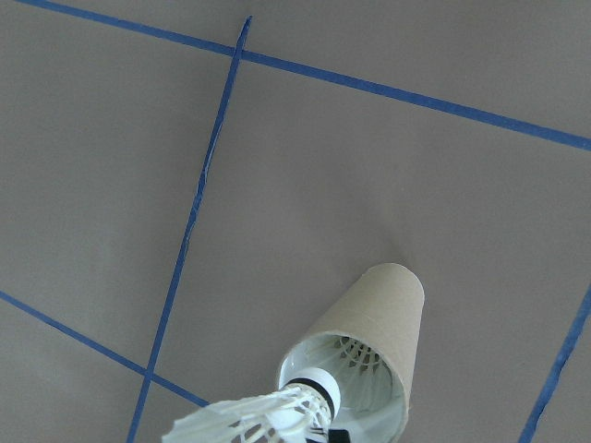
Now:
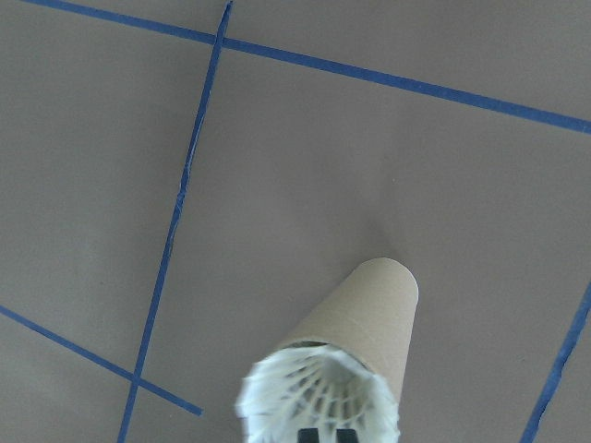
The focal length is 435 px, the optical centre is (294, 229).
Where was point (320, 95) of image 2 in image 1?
[334, 107]
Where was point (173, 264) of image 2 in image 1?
[187, 264]
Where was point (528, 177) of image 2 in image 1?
[530, 190]
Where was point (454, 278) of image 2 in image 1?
[458, 284]
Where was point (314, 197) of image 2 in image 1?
[326, 203]
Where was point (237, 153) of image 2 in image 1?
[253, 160]
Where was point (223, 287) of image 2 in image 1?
[235, 288]
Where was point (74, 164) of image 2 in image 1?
[94, 167]
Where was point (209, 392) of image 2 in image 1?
[219, 389]
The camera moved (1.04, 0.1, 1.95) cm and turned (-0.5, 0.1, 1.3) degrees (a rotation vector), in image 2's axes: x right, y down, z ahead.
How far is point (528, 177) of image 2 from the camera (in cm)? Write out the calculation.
Match in image 1: (530, 190)
Lens distortion: small
Corrected for the turn = (530, 190) rotated by (0.5, -0.1, -1.3) degrees = (528, 181)
Disparity in y = 181 − 177 = 4 px, too small to triangulate
Depth ≈ 35.1 cm
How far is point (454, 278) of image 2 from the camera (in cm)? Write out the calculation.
Match in image 1: (458, 284)
Lens distortion: small
Corrected for the turn = (458, 284) rotated by (0.5, -0.1, -1.3) degrees = (458, 276)
Disparity in x = 458 − 454 = 4 px, too small to triangulate
Depth ≈ 37.4 cm
